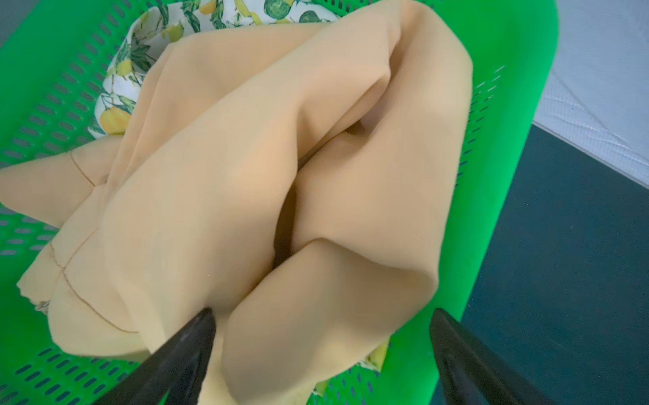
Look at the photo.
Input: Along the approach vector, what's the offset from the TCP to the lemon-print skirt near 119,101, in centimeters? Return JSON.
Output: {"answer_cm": 9.7}
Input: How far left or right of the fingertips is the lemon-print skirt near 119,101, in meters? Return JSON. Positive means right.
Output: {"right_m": -0.128}
